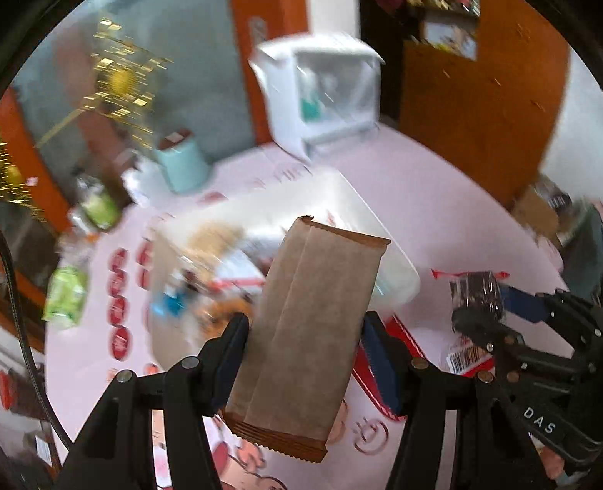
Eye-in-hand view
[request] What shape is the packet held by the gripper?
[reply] A flat rectangle
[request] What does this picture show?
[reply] A black robot gripper holds a brown packet above a pale pink table with a white bin of assorted items on it.
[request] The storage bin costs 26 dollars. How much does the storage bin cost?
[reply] The storage bin costs 26 dollars.
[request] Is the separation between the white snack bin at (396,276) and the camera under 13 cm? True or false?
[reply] false
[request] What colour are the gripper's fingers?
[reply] Black
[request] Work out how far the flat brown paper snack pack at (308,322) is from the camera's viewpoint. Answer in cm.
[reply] Depth: 11 cm.
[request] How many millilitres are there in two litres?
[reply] There are 2000 millilitres in two litres.
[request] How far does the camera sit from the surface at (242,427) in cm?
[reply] Depth: 9 cm.
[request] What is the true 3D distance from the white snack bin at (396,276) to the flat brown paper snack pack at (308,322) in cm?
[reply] It's about 20 cm.
